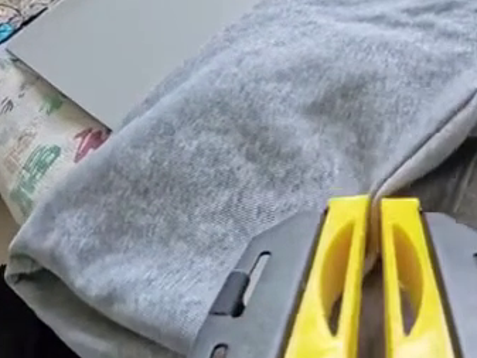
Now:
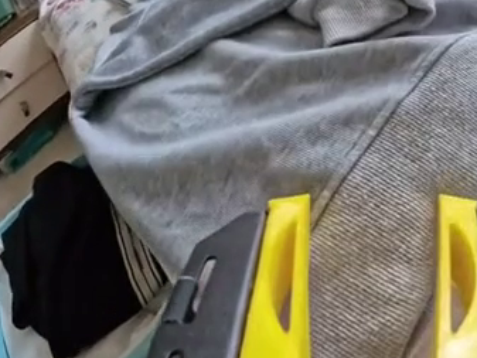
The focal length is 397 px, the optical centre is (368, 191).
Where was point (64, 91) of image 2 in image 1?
out of view
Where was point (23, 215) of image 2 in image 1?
out of view
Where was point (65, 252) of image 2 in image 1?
out of view
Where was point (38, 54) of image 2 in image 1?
out of view
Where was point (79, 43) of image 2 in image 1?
out of view
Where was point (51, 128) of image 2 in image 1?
out of view
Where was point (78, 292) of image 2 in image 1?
out of view
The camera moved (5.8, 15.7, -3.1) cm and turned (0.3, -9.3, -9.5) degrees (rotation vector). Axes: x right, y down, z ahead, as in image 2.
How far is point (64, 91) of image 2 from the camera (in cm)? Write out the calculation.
Same point in image 1: out of view, so can't triangulate
Estimated depth ≈ 230.6 cm
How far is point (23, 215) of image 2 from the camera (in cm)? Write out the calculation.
Same point in image 1: out of view, so can't triangulate
Estimated depth ≈ 96.6 cm
